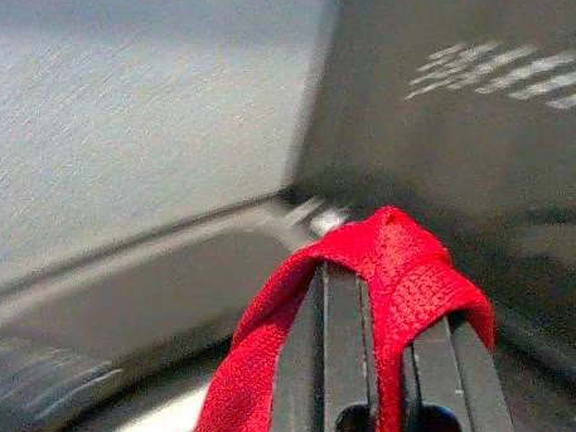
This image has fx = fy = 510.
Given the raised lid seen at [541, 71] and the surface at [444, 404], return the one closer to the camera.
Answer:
The surface at [444, 404]
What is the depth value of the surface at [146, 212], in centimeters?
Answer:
48.3 cm
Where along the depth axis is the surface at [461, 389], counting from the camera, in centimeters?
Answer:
6.9 cm
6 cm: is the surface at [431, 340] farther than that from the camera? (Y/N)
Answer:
Y
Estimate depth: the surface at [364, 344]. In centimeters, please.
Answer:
7.4 cm
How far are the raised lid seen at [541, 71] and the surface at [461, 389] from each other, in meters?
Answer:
0.224 m
